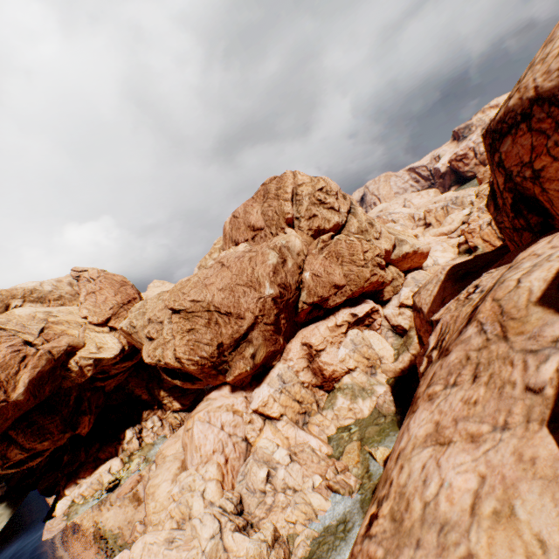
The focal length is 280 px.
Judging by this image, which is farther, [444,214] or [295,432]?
[444,214]

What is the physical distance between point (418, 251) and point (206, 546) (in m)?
43.5

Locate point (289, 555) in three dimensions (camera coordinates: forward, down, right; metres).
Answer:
(20.89, 20.66, 0.75)

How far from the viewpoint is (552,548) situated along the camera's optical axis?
3486 mm

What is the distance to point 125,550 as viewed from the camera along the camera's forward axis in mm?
30906

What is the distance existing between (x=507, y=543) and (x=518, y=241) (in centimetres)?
1268

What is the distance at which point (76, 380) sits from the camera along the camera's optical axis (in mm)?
46656

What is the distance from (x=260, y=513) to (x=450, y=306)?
85.8ft

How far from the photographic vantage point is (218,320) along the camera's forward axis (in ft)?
112

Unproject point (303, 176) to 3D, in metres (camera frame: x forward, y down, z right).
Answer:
(45.28, -16.63, 3.89)

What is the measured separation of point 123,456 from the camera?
179 feet

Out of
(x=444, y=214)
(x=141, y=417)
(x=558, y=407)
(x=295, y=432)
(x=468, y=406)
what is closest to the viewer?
(x=558, y=407)

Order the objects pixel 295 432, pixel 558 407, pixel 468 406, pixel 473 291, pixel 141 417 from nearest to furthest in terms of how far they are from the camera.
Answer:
pixel 558 407
pixel 468 406
pixel 473 291
pixel 295 432
pixel 141 417

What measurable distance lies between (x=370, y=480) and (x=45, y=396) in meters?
48.3

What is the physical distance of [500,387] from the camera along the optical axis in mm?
5688

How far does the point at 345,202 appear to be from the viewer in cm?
4588

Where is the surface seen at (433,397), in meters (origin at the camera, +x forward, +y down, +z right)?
(7.26, 3.07, 4.00)

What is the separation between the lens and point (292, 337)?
4178 centimetres

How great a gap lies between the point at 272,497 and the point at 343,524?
290 inches

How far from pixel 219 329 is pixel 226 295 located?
13.7 feet

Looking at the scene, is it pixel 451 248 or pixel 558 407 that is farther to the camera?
pixel 451 248

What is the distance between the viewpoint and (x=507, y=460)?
4.60 m
